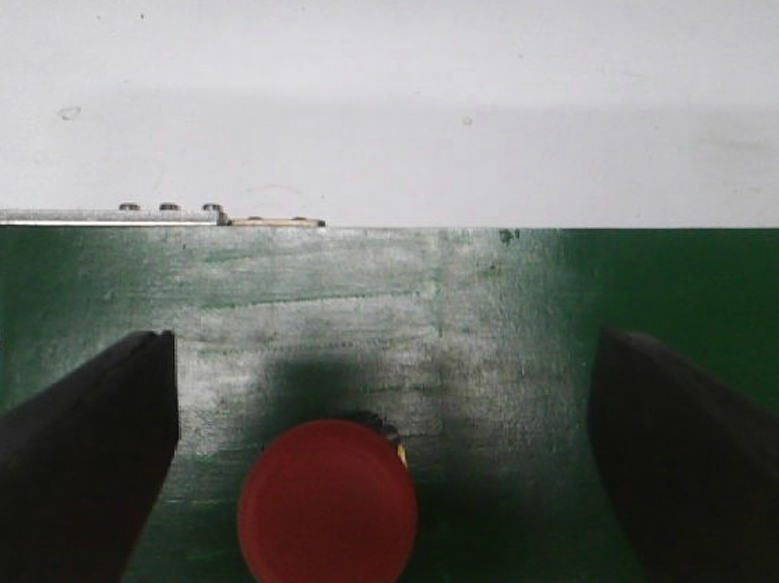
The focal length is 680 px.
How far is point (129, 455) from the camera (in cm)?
9.3
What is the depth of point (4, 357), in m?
0.218
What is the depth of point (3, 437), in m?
0.074
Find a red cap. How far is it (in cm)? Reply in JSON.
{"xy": [328, 506], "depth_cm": 14.8}
